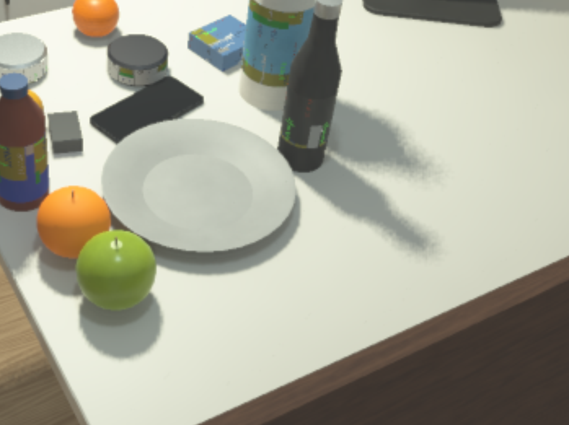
Input: Camera distance of the plate @ (198, 184)? Use a full sentence.
Output: The plate @ (198, 184) is at a depth of 105.8 centimeters.
Input: Measure the plate @ (198, 184) to the can @ (17, 56), straight line. Use a full sentence.
Output: A string stretched from the plate @ (198, 184) to the can @ (17, 56) would measure 31.9 centimeters.
Input: Could you estimate how far the can @ (17, 56) is from the camera? Use a full sentence.
Output: The z-distance from the camera to the can @ (17, 56) is 114.4 centimeters.
